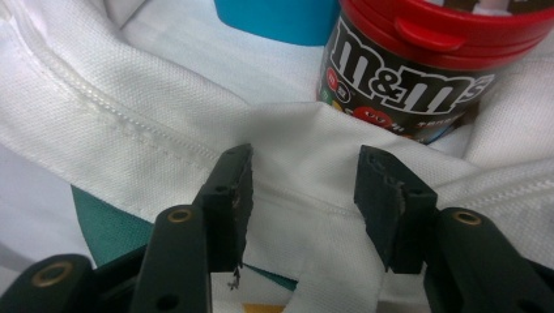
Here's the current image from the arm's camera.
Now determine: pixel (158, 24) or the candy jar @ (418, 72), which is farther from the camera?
Pixel (158, 24).
